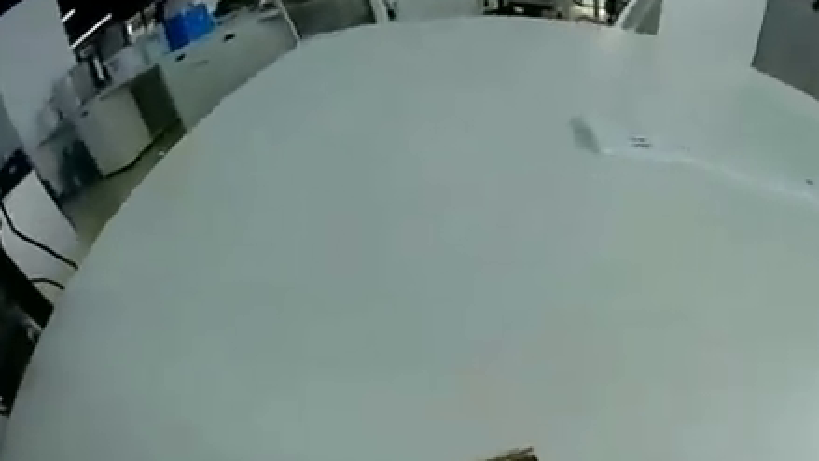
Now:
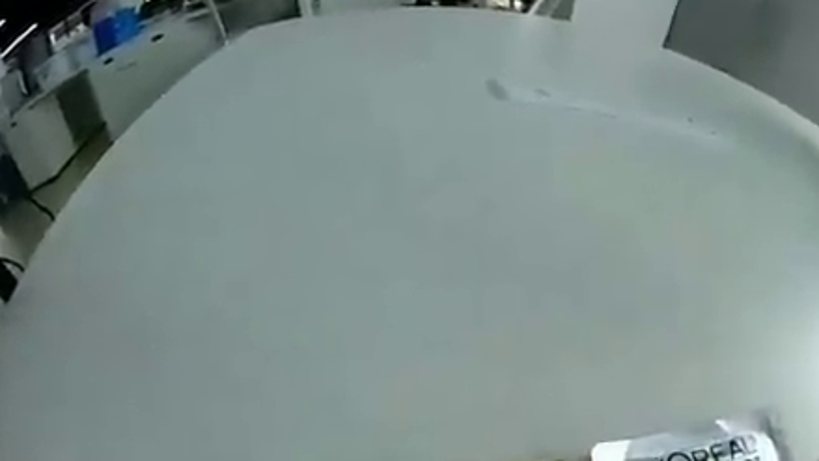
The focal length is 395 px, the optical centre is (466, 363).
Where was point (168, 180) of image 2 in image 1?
[180, 242]
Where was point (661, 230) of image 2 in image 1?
[776, 388]
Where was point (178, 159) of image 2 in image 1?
[195, 212]
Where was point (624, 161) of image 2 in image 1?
[739, 262]
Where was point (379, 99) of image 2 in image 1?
[434, 145]
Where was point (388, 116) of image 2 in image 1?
[441, 175]
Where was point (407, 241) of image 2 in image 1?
[436, 414]
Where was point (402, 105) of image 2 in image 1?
[461, 156]
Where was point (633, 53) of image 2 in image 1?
[734, 83]
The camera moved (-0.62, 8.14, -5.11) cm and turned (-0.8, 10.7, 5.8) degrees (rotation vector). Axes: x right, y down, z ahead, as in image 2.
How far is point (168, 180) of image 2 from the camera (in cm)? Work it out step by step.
Same point in image 1: (180, 242)
Lens distortion: too large to triangulate
Depth ≈ 22.1 cm
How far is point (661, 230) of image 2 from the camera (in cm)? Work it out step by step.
Same point in image 1: (776, 388)
Lens distortion: too large to triangulate
Depth ≈ 22.1 cm
